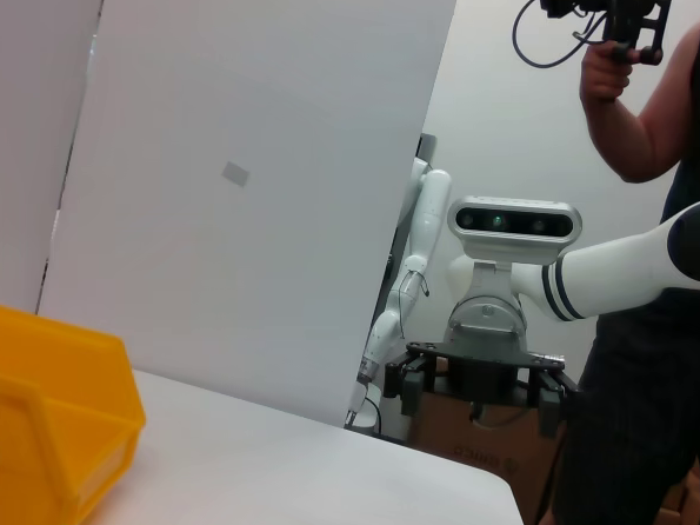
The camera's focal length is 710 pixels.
Prompt: which of the spot at 540,192 and the spot at 265,290 does the camera see from farther away
Answer in a sentence.
Response: The spot at 540,192 is the more distant one.

Prompt: how far away is the spot at 121,105 from the camera in this shot
Answer in m. Tell me briefly.
Response: About 0.861m from the camera.

Prompt: Need depth of the spot at 315,208 from the camera. Answer in m. Tell me briefly.
Response: About 0.863m from the camera.

Prompt: At what distance from the camera does the spot at 377,452 appear? Answer in m. Answer in a sentence.
Response: The spot at 377,452 sits about 0.814m away.

Prompt: Tell me the distance from the viewpoint to the spot at 192,201. Answer in m. Tell me briefly.
Response: Estimated at 0.873m.

